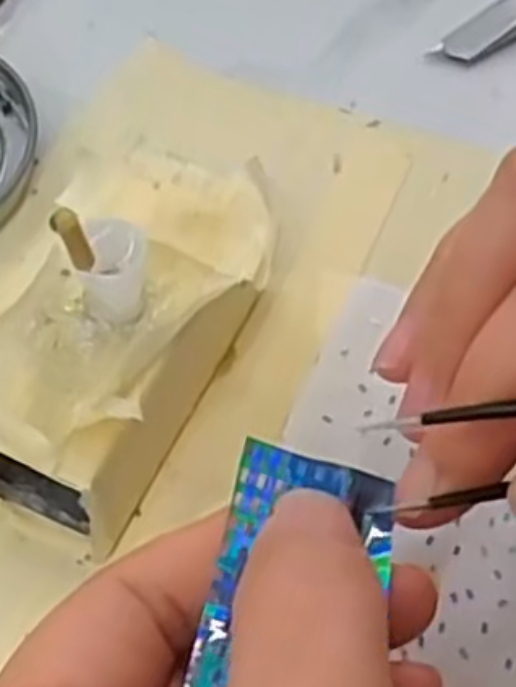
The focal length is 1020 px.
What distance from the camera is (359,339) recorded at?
0.238 meters

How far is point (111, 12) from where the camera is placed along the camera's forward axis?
30.2cm

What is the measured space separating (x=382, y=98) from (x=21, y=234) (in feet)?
0.338

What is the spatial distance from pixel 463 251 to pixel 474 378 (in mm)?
21

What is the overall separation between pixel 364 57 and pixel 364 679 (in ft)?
0.693

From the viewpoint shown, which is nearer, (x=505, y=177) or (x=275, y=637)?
(x=275, y=637)

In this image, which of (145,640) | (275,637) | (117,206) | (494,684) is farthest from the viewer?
(117,206)

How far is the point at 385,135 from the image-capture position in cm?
27.5

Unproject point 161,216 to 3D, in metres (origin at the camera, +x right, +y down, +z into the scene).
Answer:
(-0.020, -0.026, 0.215)

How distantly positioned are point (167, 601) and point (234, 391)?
8.1cm

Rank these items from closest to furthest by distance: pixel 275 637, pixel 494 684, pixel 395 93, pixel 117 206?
pixel 275 637
pixel 494 684
pixel 117 206
pixel 395 93

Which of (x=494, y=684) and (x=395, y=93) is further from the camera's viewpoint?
(x=395, y=93)

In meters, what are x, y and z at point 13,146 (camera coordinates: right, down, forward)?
(-0.064, -0.052, 0.271)

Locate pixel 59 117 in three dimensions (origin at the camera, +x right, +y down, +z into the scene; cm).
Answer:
(-5.4, -6.0, 27.8)

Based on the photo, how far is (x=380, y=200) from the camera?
0.261m

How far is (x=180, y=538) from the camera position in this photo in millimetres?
163

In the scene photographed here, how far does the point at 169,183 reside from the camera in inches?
8.70

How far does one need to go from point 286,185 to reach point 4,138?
0.076 meters

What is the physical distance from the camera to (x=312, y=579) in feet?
0.432

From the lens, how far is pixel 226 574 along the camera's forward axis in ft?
0.515

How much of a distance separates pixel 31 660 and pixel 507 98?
0.204 metres

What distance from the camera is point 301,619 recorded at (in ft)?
0.415

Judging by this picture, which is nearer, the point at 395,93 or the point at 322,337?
the point at 322,337
